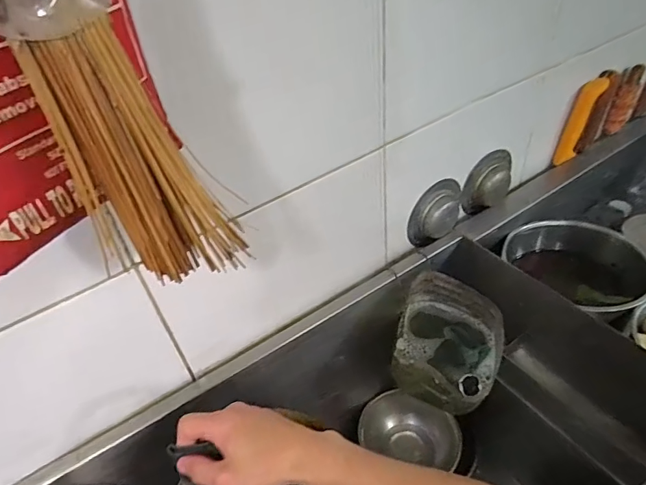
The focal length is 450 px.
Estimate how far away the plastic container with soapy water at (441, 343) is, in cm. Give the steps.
Endpoints: (468, 285), (429, 403)
Actual span ≈ 16.6 cm
Span in the image = √((468 - 429)² + (403 - 285)²) = 124 px
Distance = focal length · actual span / span in the image = 450 · 16.6 / 124 = 60.2 cm
